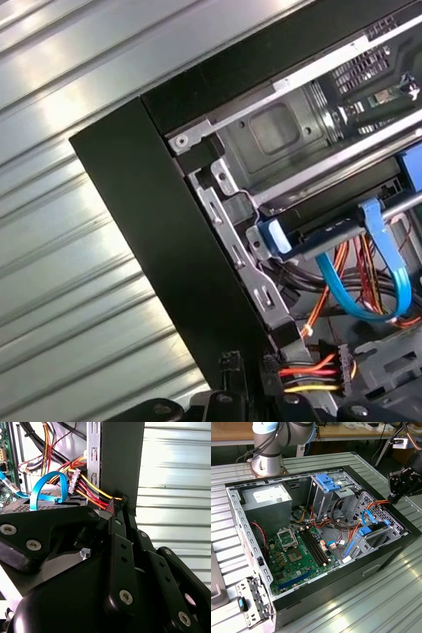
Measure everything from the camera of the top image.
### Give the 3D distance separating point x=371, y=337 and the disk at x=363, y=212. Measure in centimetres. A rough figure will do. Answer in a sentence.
I'd say 21 cm.

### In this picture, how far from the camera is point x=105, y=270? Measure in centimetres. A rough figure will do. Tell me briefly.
About 35 cm.

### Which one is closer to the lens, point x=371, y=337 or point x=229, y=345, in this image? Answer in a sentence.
That's point x=229, y=345.

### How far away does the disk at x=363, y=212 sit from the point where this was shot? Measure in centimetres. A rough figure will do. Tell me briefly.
About 17 cm from the camera.

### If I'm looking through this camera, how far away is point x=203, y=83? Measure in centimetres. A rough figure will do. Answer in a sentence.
It's roughly 16 cm from the lens.

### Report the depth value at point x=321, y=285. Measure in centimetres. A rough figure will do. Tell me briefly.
Somewhere near 27 cm.

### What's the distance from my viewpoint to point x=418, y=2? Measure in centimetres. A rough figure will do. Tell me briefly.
About 16 cm.

